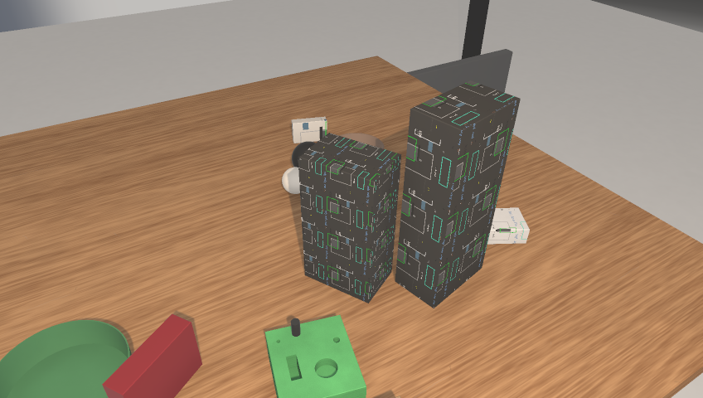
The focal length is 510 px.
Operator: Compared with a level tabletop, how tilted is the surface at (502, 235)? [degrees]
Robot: 90
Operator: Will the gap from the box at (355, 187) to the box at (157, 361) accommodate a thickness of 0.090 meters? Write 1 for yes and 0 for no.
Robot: 1
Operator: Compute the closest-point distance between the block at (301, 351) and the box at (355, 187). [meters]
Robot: 0.061
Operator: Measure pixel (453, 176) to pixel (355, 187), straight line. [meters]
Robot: 0.103
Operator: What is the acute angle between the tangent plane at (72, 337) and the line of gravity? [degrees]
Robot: 8
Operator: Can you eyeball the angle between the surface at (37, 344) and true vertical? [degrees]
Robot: 3
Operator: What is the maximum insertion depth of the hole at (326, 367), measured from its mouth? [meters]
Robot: 0.012
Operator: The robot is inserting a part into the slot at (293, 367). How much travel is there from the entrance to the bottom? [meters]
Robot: 0.021
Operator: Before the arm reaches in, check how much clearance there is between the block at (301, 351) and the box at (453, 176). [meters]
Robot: 0.112
